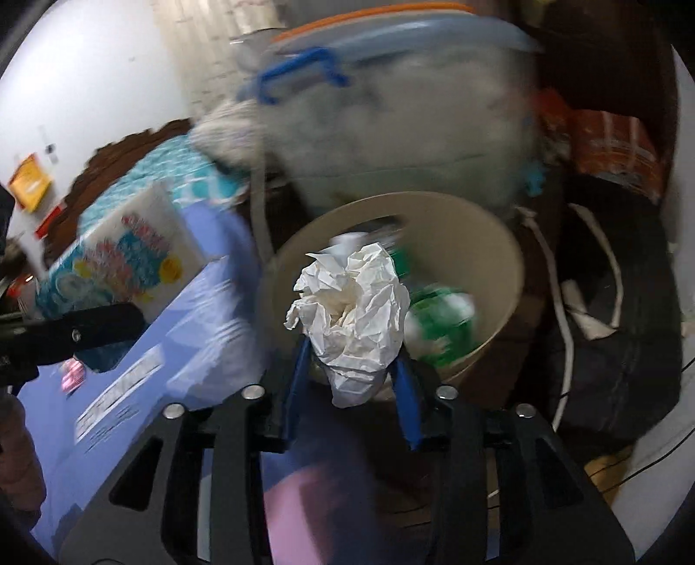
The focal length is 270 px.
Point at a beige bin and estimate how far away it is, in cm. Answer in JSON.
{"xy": [457, 242], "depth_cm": 24.6}
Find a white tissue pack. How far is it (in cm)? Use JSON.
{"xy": [351, 308], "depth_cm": 11.5}
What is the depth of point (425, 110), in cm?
22.0
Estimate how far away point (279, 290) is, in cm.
24.6
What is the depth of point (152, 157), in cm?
148.3
